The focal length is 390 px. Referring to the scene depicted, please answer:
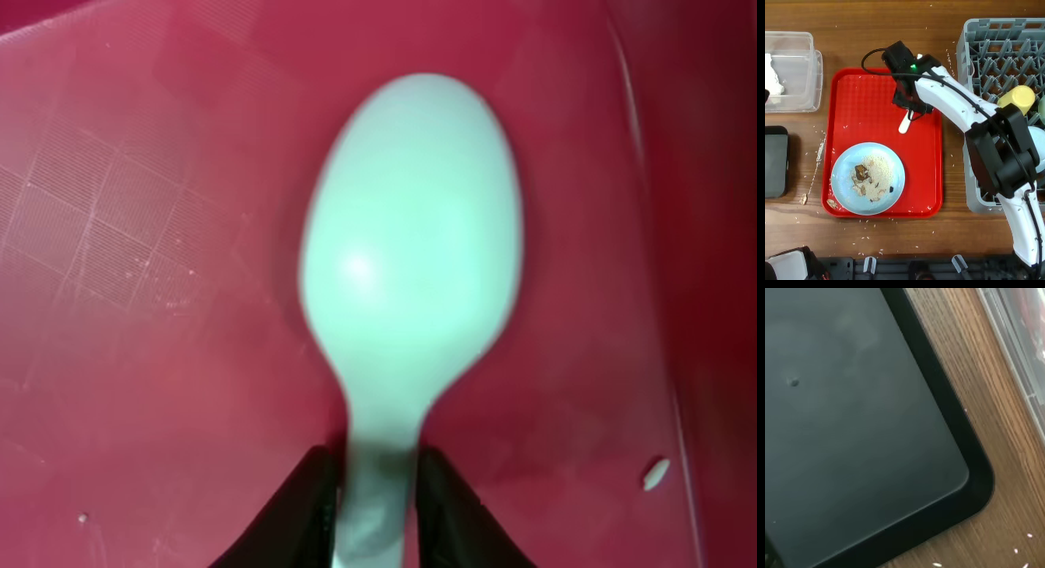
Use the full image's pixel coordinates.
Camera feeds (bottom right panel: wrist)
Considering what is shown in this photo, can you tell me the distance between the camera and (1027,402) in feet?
0.95

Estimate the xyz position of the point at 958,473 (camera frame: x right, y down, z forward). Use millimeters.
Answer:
(42, 35, 291)

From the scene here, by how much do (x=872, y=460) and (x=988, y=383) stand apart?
104 millimetres

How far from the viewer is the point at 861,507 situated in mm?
291

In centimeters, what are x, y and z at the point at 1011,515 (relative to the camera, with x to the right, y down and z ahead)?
(8.4, 6.9, 29.4)

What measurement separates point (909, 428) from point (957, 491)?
0.06 m

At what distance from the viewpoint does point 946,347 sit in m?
0.29

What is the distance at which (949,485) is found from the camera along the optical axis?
0.956 feet

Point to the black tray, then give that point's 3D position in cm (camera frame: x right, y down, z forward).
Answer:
(792, 403), at (-7.7, -1.7, 28.7)

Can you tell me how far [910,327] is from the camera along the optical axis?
0.933 feet

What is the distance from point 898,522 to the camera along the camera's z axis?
29.2cm

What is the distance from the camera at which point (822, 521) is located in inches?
11.48

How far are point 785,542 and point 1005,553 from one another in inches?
6.48

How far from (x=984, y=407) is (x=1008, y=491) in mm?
69

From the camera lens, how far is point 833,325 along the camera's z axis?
28.5cm
